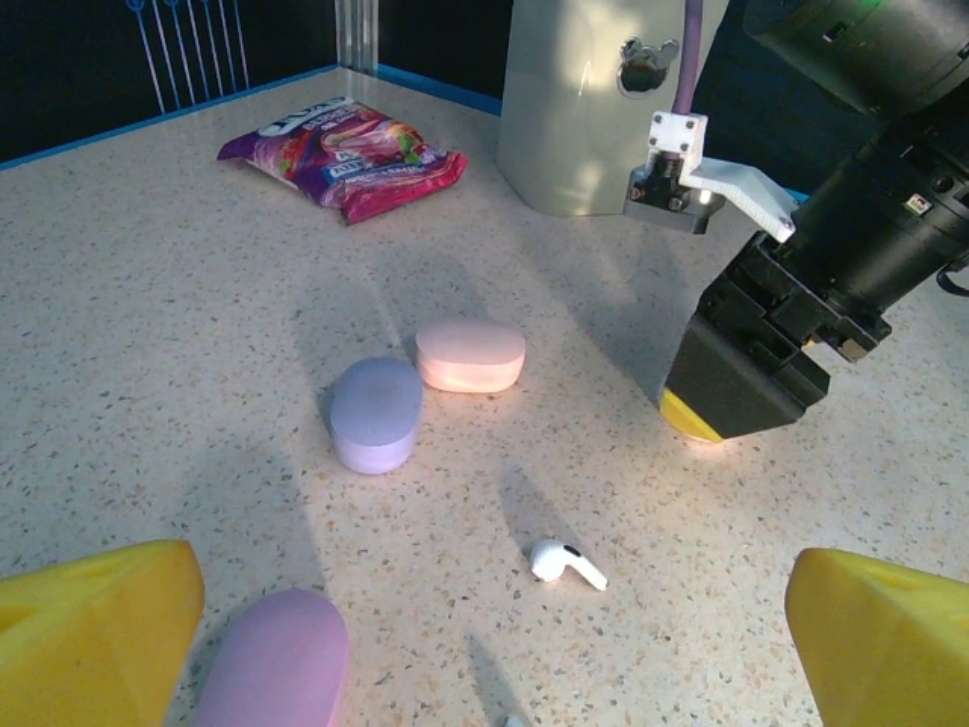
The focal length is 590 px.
Do you know how wide the lilac case at 374,412 is?
Answer:
Roughly 4.1 centimeters.
Estimate the pink case at 471,355's real width, not how big it looks in the image.
Answer:
Roughly 5.6 centimeters.
Say the depth of the mauve case at 273,667.
Answer:
Roughly 18.1 centimeters.
distance the mauve case at 273,667 and the pink case at 471,355
Answer:
Roughly 16.8 centimeters.
Say the depth of the lilac case at 374,412.
Answer:
Roughly 26.6 centimeters.
